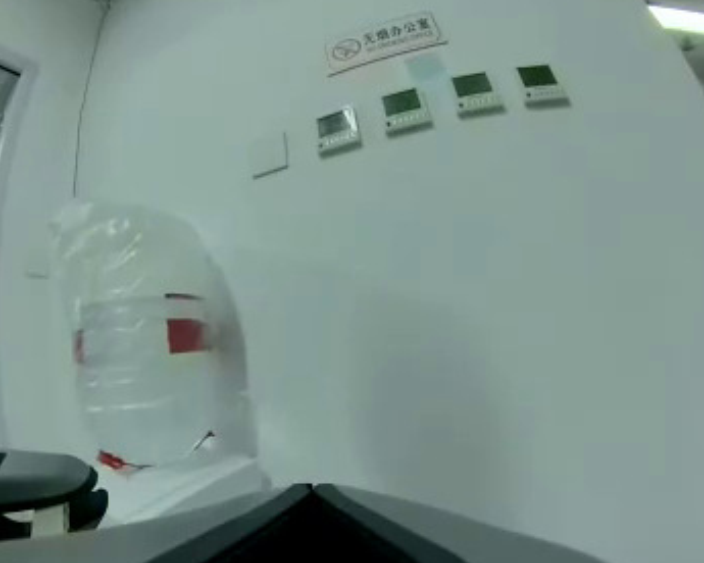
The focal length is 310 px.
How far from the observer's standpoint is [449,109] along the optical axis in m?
0.495

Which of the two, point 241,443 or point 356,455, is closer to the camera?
point 356,455

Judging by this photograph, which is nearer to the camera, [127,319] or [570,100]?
[127,319]

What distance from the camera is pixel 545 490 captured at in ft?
1.174

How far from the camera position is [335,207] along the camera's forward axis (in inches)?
21.02

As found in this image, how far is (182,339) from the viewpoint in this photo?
42.0cm

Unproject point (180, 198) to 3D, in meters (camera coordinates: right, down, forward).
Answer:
(-0.390, -0.204, 0.656)

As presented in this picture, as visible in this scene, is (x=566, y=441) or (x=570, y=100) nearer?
(x=566, y=441)

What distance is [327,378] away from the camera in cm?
49.4

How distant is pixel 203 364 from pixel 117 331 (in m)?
0.144

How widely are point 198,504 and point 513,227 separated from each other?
0.611 meters

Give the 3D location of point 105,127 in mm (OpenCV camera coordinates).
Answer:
(-810, -563, 833)

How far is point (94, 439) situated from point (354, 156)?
2.151 ft

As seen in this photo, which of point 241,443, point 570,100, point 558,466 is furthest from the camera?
point 241,443

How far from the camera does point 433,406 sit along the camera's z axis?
43.6cm

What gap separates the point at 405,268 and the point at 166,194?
0.594m

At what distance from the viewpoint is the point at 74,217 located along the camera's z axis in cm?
39.0

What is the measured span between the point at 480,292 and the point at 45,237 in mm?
1318

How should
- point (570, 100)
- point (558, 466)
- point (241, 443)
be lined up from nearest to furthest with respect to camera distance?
point (558, 466) → point (570, 100) → point (241, 443)

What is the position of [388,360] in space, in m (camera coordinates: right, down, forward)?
(0.059, 0.121, 0.469)

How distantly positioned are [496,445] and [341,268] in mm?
370

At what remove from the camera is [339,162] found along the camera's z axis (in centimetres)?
54.3

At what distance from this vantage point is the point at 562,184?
42.6 cm
